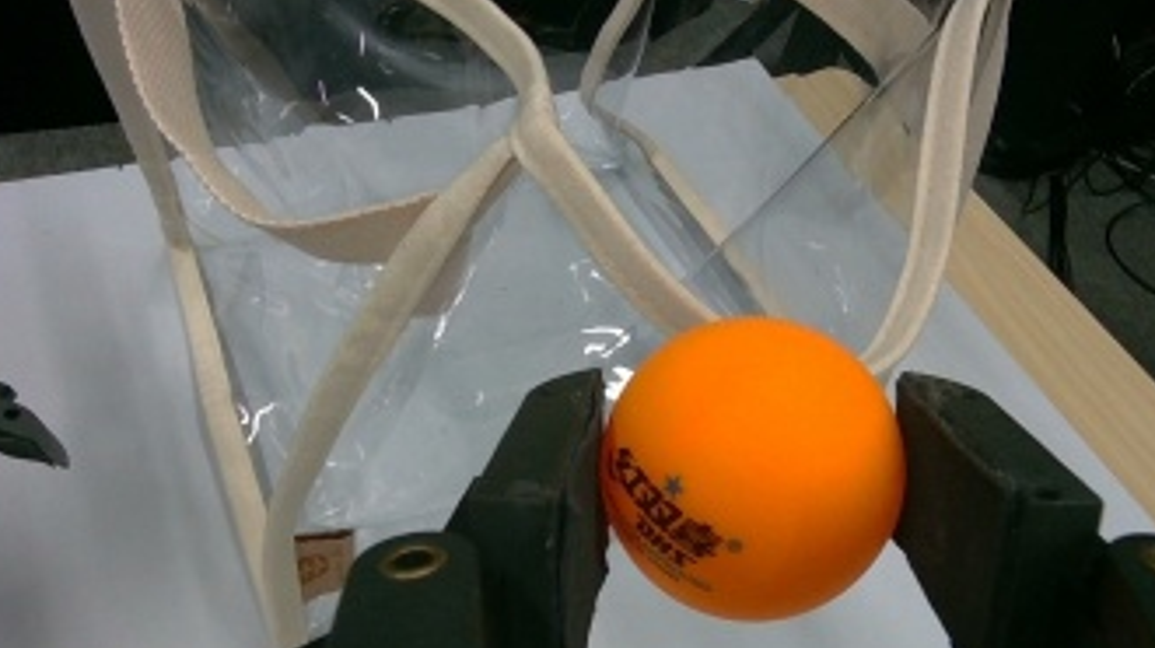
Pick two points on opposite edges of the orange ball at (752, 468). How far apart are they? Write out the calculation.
Real size ≈ 3.2 cm
Edge pixels: (647, 574), (860, 361)
Size in the image = √((860 - 647)² + (574 - 361)²) = 301 px
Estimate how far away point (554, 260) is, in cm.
38.4
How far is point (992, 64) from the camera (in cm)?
21.8
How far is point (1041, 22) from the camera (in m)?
1.391
